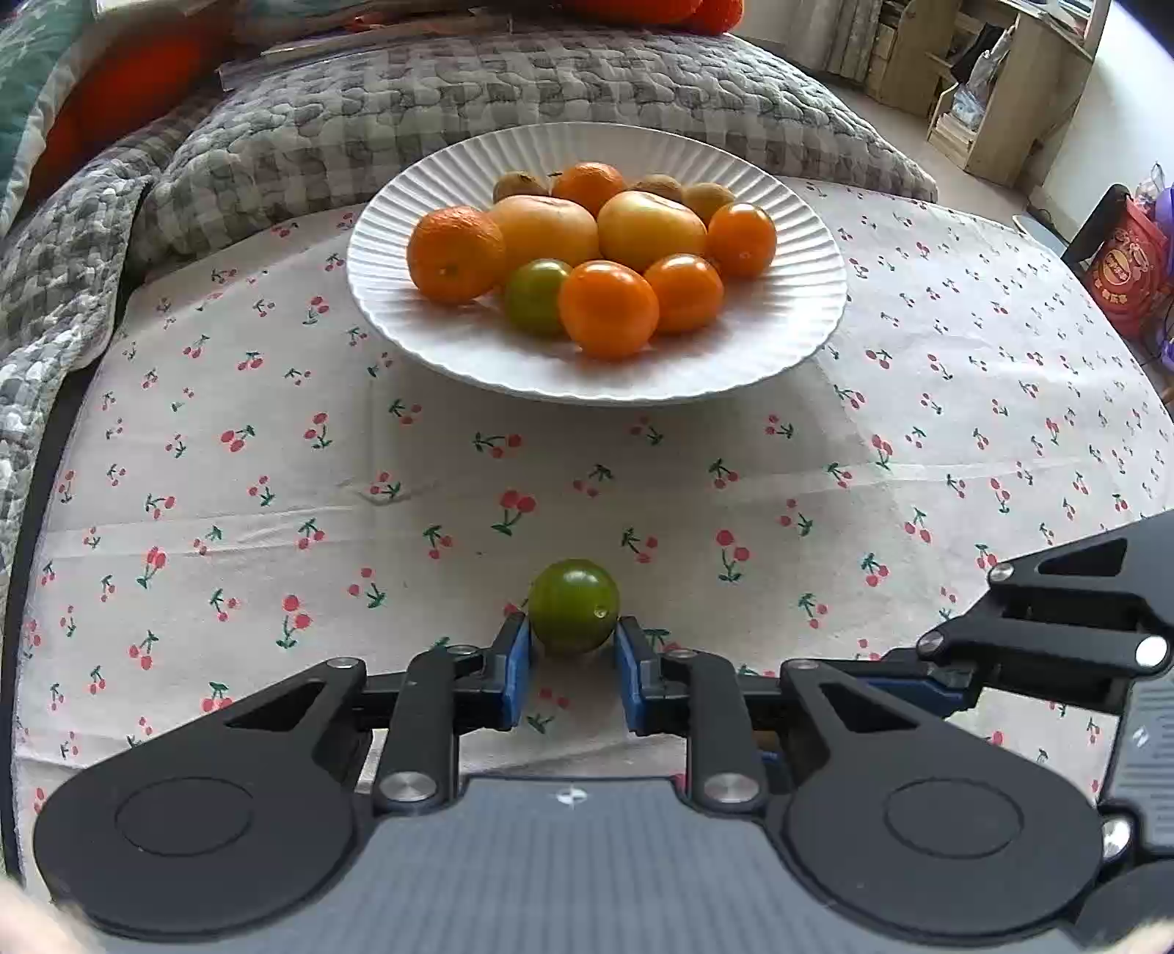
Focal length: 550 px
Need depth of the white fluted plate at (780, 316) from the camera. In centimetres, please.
20
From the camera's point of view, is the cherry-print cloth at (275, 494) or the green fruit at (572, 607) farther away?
cherry-print cloth
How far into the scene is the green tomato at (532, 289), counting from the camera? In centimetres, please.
19
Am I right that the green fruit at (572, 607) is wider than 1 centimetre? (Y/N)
Y
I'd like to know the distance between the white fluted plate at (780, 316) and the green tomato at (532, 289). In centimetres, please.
10
